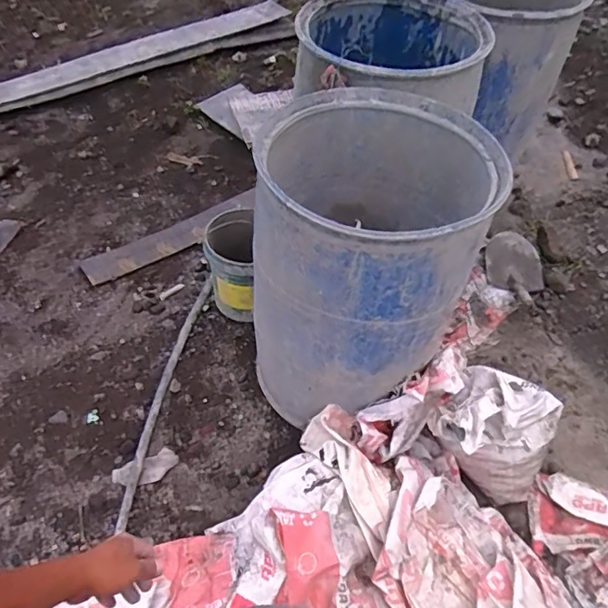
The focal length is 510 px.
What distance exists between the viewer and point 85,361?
1602mm

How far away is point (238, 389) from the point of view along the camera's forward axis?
1.56 m

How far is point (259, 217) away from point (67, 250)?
3.364ft

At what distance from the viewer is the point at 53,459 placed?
1399 millimetres

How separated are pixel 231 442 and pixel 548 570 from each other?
852 millimetres

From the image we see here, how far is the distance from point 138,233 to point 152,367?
2.031ft

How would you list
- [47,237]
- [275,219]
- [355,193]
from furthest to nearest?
[47,237], [355,193], [275,219]

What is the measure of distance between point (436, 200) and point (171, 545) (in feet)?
3.58

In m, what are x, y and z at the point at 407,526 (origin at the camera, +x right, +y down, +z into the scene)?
(0.245, 0.528, 1.216)

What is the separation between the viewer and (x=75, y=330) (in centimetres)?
168.7

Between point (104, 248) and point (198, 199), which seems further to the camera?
point (198, 199)

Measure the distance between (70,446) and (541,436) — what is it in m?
1.24

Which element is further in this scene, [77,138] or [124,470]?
[77,138]

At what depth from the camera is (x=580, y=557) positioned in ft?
4.08

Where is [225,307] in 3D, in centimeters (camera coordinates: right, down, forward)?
(-25.7, 1.2, 168.5)

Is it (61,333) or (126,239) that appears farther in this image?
(126,239)

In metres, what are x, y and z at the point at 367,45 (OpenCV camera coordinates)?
(0.195, -0.796, 1.581)

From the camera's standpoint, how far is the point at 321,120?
4.094 feet

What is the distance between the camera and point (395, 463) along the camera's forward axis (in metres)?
1.36

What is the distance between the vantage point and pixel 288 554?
1157mm

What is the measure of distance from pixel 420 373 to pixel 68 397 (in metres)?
1.01

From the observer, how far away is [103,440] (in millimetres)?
1433

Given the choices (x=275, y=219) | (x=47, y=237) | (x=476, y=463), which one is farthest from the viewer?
(x=47, y=237)
